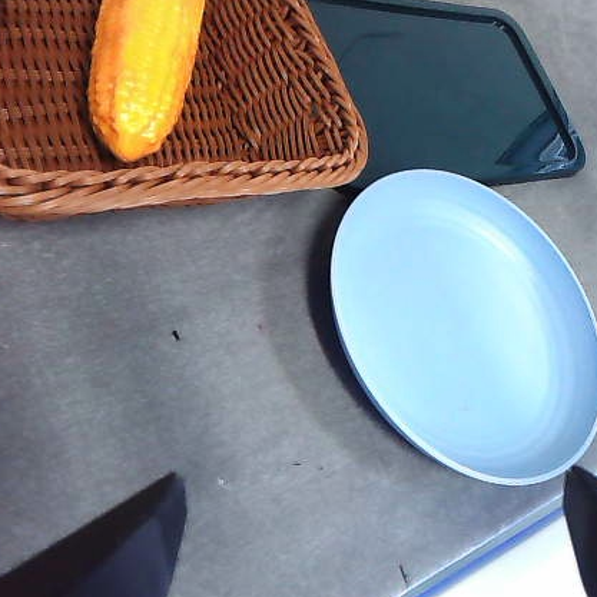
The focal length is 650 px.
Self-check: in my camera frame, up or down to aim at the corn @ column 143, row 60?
up
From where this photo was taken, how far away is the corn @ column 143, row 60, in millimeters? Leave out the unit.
290
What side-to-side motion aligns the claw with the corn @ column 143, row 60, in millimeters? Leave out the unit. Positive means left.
104
